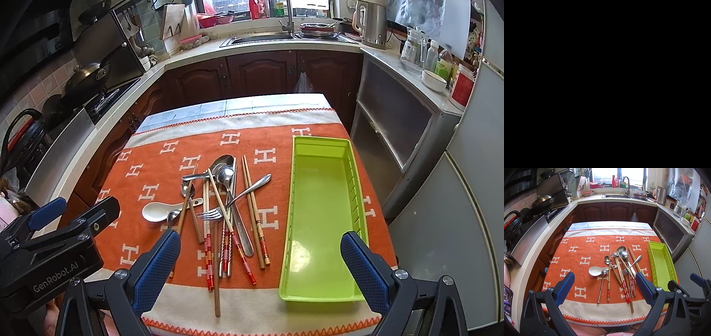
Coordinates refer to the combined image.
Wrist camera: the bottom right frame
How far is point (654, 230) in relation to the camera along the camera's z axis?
3.371 ft

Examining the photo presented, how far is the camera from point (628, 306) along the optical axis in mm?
224

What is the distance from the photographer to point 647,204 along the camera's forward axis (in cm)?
83.7

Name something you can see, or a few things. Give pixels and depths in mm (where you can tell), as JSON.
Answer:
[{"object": "orange towel", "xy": [576, 261], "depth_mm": 367}, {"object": "white ceramic spoon", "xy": [595, 271], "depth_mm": 315}, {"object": "wok", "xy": [542, 201]}, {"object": "fork", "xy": [625, 271], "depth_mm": 315}, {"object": "empty green tray", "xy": [661, 265], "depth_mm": 328}, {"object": "sink", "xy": [616, 196], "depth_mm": 1029}]

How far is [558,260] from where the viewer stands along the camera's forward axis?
0.368 meters

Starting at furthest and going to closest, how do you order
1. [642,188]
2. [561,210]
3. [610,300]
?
[642,188] → [561,210] → [610,300]

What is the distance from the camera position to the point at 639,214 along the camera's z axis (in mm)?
968

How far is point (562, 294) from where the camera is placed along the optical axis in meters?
0.071

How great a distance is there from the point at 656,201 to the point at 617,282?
4.344 feet

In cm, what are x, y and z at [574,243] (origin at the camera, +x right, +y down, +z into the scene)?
(-18.5, -3.5, 45.4)

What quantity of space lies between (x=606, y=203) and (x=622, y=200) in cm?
20.7

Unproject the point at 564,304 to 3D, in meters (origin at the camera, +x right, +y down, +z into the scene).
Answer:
(-0.158, 0.215, 0.224)

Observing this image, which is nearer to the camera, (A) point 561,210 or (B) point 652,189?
(A) point 561,210

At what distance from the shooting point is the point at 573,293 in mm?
261

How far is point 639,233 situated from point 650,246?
17.3 centimetres

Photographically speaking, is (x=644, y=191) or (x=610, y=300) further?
(x=644, y=191)

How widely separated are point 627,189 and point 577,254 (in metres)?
1.441

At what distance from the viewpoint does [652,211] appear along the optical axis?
0.899m
